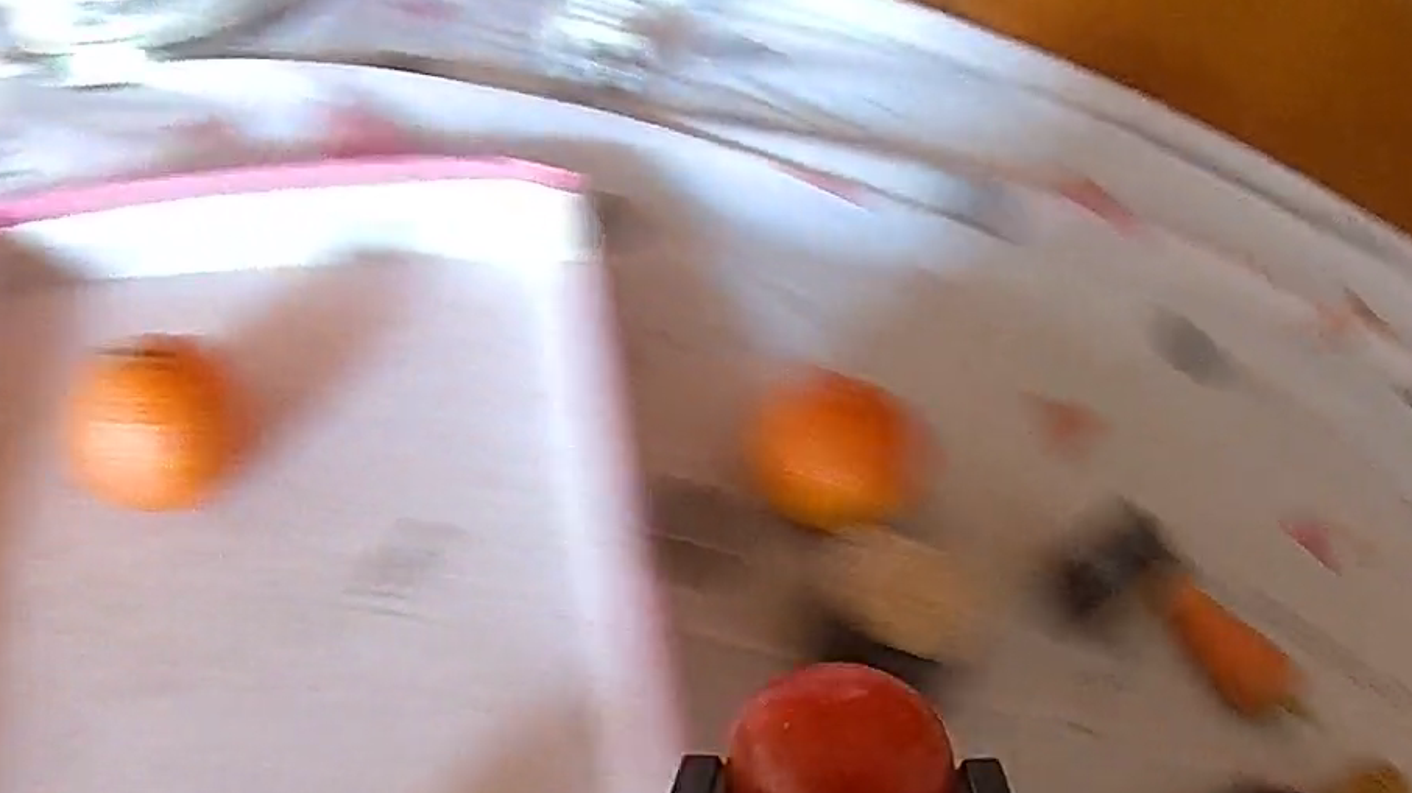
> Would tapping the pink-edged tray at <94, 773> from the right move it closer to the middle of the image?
No.
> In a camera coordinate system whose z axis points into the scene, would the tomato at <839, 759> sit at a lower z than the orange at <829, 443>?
Yes.
